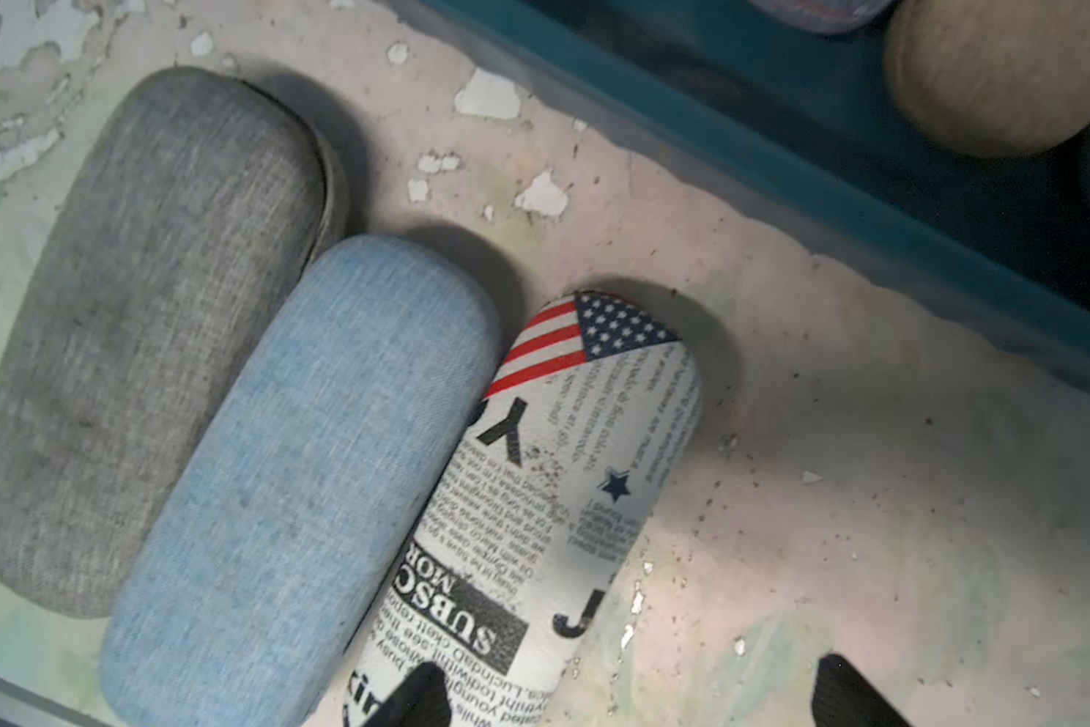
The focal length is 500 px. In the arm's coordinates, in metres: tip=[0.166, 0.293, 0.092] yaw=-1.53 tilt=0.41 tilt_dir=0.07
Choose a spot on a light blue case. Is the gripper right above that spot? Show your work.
Light blue case: at (287, 517)
Spot straight below the gripper: (620, 573)
Offset right in the image ≈ -0.092 m
Offset up in the image ≈ 0.017 m
Image right, in the arm's axes = (cos(yaw), sin(yaw)) = (cos(-1.53), sin(-1.53)) = (0.041, -0.999)
Image up, in the arm's axes = (-sin(yaw), cos(yaw)) = (0.999, 0.041)
Move = offset right × image right + offset up × image up = -0.092 × (0.041, -0.999) + 0.017 × (0.999, 0.041) = (0.013, 0.093) m
Target = tip + move = (0.166, 0.293) + (0.013, 0.093) = (0.179, 0.386) m
Distance to move = √(0.013² + 0.093²) = 0.094 m
Lined up (within 0.02 m)? 0.094 ≥ 0.02, so no
